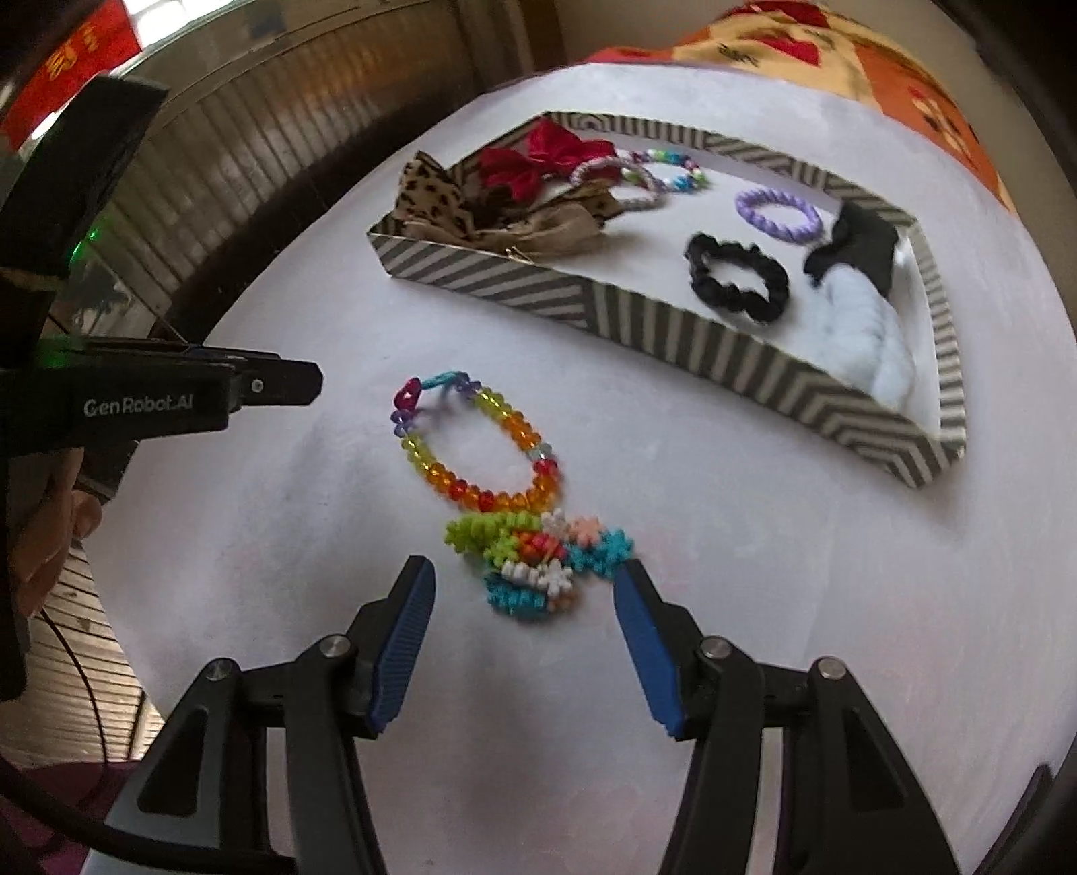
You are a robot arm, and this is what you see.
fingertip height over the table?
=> 0.7 inches
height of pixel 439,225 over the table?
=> 1.5 inches
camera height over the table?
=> 5.9 inches
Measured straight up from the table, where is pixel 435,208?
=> 1.8 inches
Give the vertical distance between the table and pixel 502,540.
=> 0.6 inches
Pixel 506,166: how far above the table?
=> 0.8 inches
